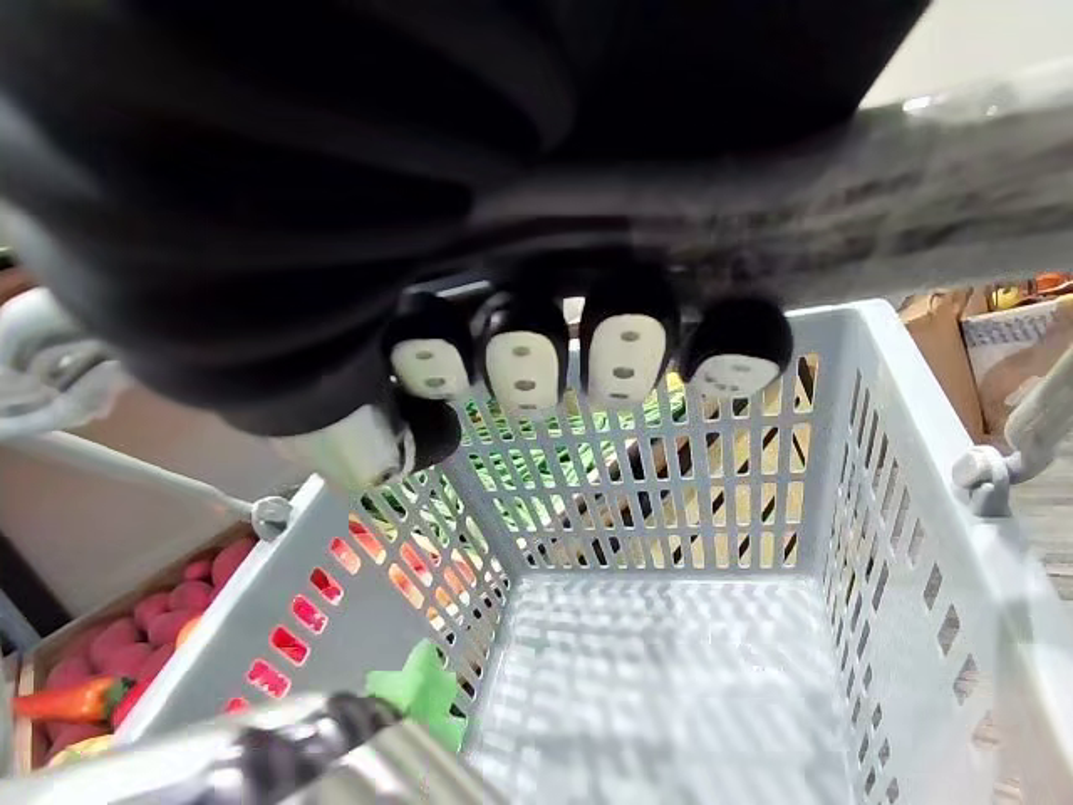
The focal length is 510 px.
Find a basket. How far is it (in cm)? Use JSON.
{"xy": [688, 599], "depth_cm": 34.7}
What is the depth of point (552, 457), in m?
0.326
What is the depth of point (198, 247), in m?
0.053
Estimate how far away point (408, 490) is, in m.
0.317
